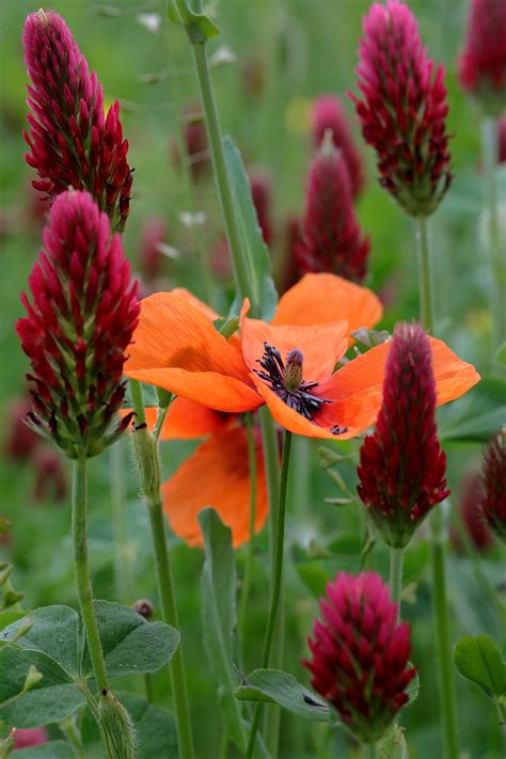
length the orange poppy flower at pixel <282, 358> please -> 0.06 meters
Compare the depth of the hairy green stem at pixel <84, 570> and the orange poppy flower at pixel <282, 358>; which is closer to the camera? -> The hairy green stem
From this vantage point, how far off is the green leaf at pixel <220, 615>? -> 0.31 meters
